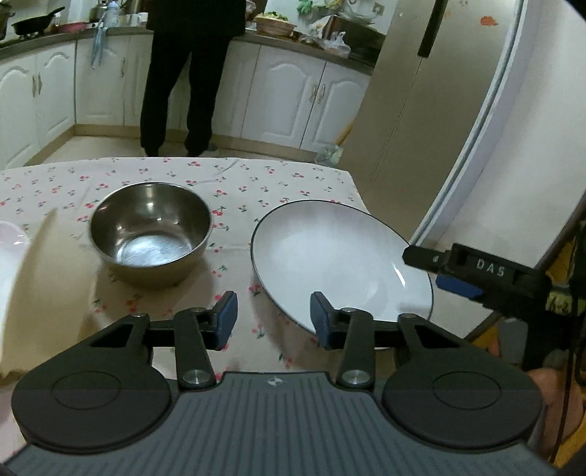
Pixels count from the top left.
Which is closer: the point at x=190, y=44, the point at x=266, y=180? point at x=266, y=180
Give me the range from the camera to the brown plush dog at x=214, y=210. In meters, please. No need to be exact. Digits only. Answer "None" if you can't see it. None
How far is the steel bowl at x=151, y=233 from me, looking through this camera, in meters? No need to be exact. Digits only. Answer "None" if you can't see it. 0.26
